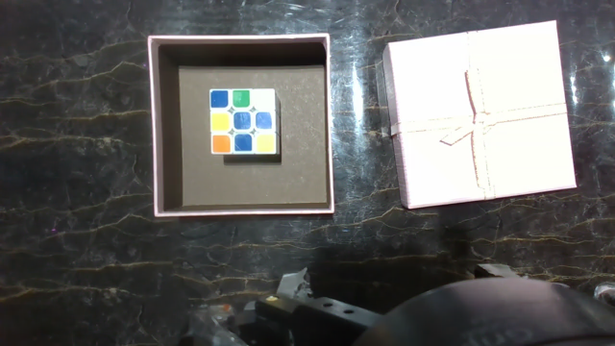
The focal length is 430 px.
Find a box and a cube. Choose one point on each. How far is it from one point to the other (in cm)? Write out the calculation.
Box: pixel (479, 115), depth ≈ 38.8 cm
Cube: pixel (244, 109), depth ≈ 36.6 cm
Difference in the image plane ≈ 20.5 cm
Depth difference = 38.8 - 36.6 = 2.2 cm
Straight-line distance = sqrt(difference in the image plane^2 + depth difference^2) = sqrt(20.5^2 + 2.2^2) = 20.6 cm
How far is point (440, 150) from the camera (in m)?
0.392
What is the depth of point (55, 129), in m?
0.425
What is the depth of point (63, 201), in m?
0.426
